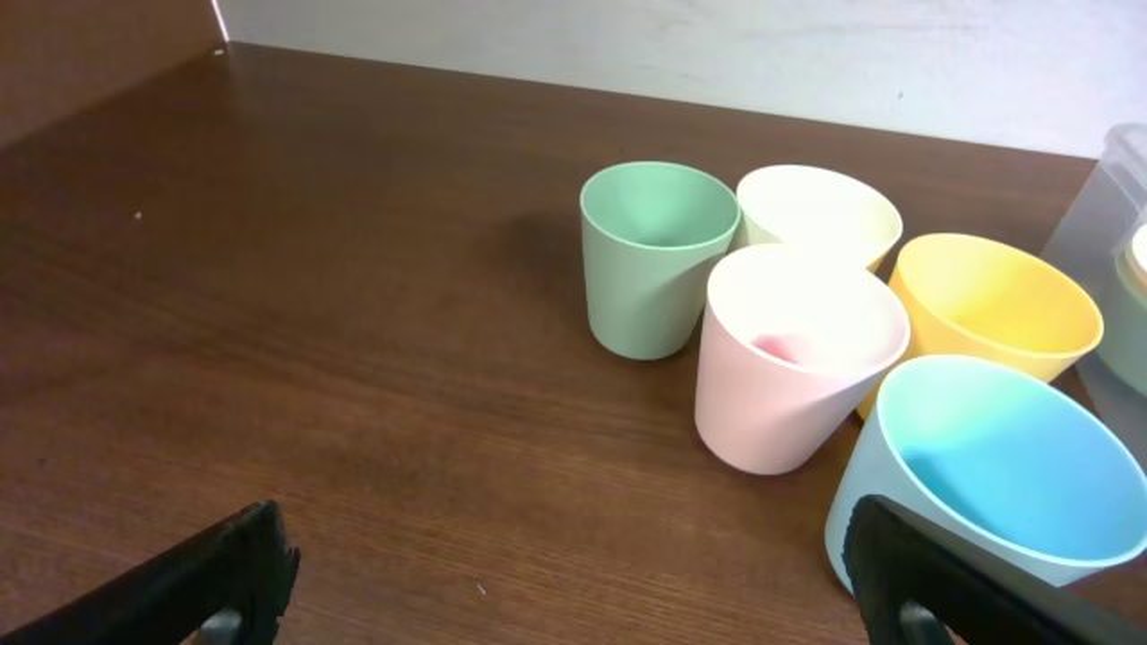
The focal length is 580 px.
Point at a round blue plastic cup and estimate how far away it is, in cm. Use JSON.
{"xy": [986, 450], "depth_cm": 22.0}
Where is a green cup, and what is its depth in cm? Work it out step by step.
Location: (658, 208)
Endpoints: (660, 163), (660, 357)
Apparent size = 357 - 163 = 194 px
Real size ≈ 10.1 cm
Depth = focal length · real size / apparent size = 580 · 10.1 / 194 = 30.2 cm
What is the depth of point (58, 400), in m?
0.281
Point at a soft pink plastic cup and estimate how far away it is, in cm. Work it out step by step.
Location: (807, 330)
Endpoints: (699, 433), (848, 265)
Apparent size = √((848 - 699)² + (433 - 265)²) = 225 px
Real size ≈ 9.8 cm
Depth = focal length · real size / apparent size = 580 · 9.8 / 225 = 25.3 cm
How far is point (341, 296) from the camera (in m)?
0.344
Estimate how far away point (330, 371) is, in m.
0.302
